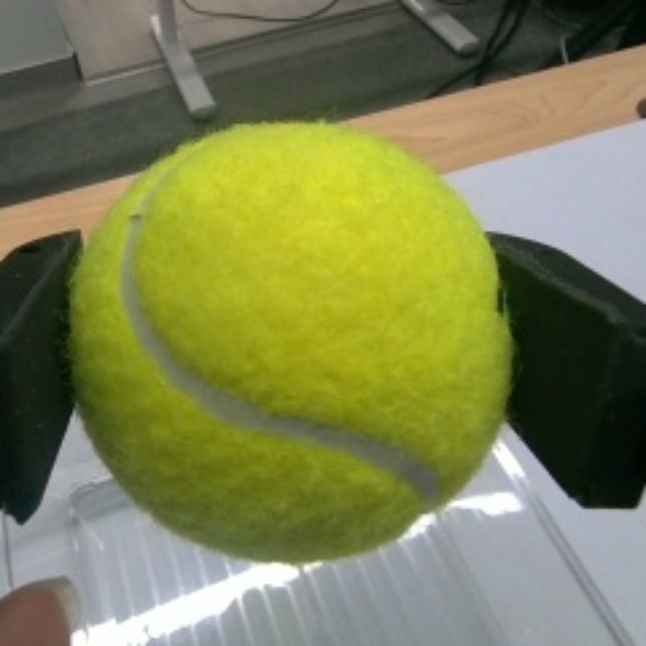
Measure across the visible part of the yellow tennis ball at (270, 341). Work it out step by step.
Real size ≈ 6.9 cm
Edge pixels: (71, 341), (510, 341)
Size in the image = 510 - 71 = 439 px
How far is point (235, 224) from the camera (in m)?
0.08
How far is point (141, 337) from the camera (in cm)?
8.4
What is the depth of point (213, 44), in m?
1.75
